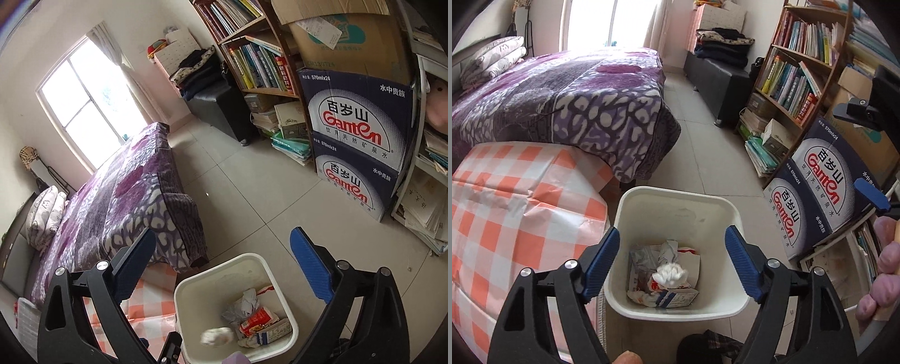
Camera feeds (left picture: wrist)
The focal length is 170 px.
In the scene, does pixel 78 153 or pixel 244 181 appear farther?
pixel 78 153

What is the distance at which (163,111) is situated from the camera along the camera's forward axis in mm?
2099

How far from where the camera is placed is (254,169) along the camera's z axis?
936mm

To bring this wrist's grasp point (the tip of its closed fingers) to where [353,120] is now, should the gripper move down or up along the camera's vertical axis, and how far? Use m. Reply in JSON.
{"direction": "up", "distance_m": 0.208}

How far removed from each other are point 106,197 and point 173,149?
114.0 centimetres

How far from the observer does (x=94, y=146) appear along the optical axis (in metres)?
2.032

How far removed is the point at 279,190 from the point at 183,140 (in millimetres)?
1386

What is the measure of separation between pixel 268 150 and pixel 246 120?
227 millimetres

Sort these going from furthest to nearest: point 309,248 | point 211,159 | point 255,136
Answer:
point 211,159, point 255,136, point 309,248

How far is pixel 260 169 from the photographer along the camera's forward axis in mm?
914

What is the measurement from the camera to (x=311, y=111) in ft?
1.635

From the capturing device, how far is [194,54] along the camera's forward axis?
1361 millimetres

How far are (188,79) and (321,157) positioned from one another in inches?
53.34

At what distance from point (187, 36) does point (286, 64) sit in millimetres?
1567

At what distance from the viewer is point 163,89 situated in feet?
6.413

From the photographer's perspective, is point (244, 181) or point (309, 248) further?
point (244, 181)

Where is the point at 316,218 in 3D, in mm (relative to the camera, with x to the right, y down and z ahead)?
(345, 133, 576)

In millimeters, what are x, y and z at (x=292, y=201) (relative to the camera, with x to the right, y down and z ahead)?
(287, 76, 685)

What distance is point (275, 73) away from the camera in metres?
0.565

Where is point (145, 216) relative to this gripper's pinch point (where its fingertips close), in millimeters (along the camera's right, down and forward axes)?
(-228, 60, 328)

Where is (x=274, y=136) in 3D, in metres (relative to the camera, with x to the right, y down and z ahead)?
(0.248, -0.227, 0.805)

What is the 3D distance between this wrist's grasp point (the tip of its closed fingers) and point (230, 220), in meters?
0.653

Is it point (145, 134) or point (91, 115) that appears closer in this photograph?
point (145, 134)

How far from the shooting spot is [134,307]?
1.085 ft

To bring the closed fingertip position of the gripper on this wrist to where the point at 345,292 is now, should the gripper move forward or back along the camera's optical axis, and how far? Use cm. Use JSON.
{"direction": "back", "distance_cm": 8.2}

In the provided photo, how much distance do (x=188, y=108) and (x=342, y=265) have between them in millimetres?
2396

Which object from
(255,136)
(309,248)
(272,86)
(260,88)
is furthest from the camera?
(255,136)
